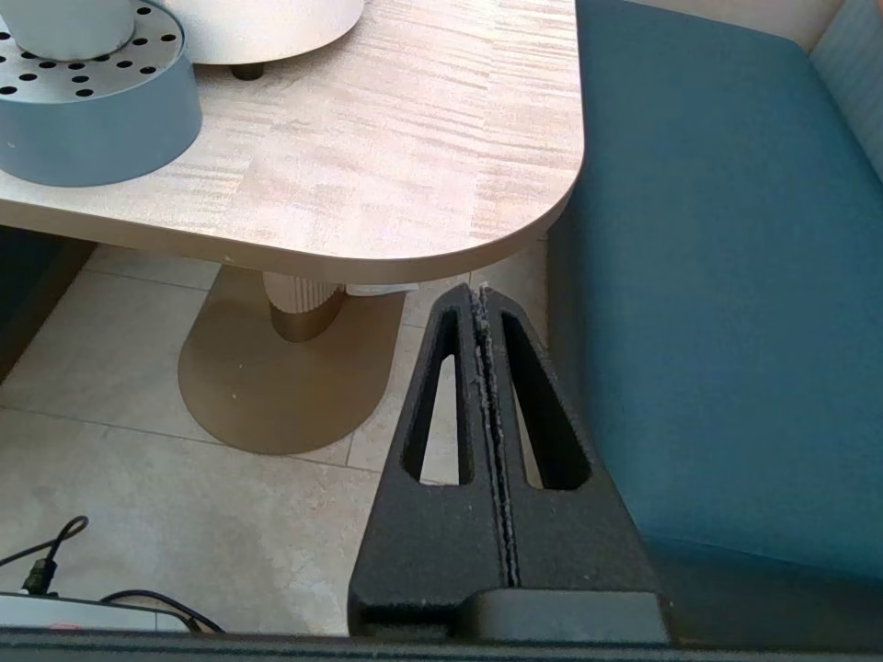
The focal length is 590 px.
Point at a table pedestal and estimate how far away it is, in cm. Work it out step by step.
Pixel: (280, 393)
Endpoints: (182, 350), (387, 381)
Size in pixels = sqrt((387 - 182)^2 + (381 - 350)^2) = 207 px
Real size: about 38.8 cm
Depth = focal length * real size / size in pixels = 590 * 38.8 / 207 = 110.6 cm
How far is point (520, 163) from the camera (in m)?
0.367
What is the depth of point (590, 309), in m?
0.724
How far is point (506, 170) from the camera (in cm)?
36.2
